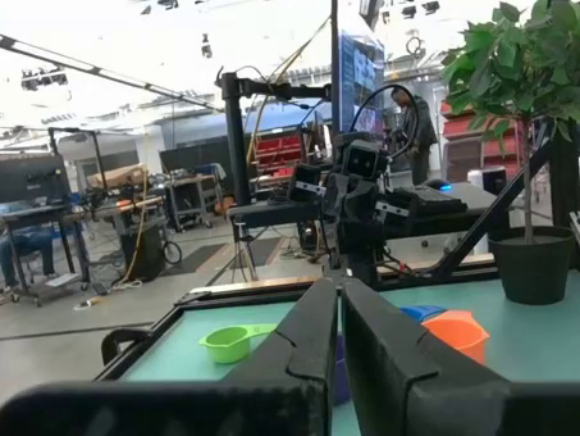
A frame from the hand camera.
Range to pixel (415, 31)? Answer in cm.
That's 468.5 cm.
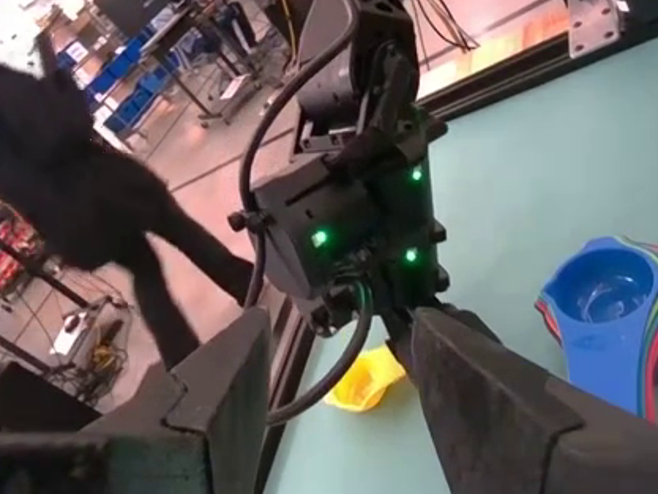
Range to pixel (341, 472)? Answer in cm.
That's 42.9 cm.
